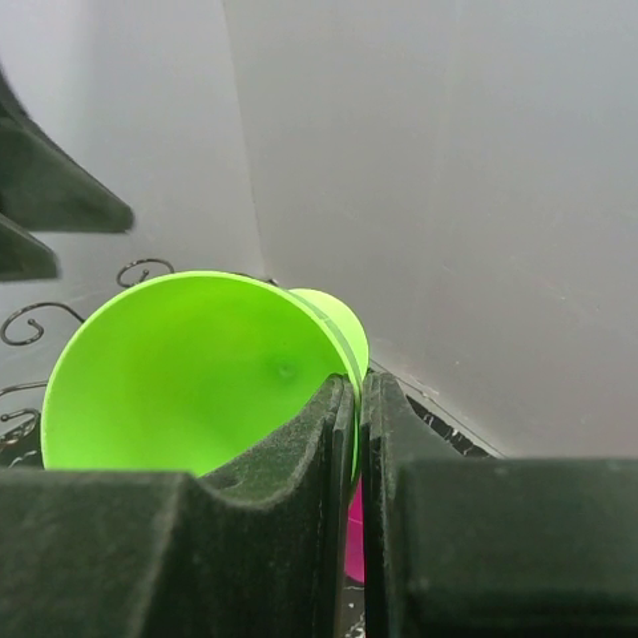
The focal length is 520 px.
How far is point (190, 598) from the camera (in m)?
0.037
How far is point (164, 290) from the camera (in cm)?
13.8
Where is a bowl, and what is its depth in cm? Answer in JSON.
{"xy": [188, 374], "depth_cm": 16.6}
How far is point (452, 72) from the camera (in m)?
0.564
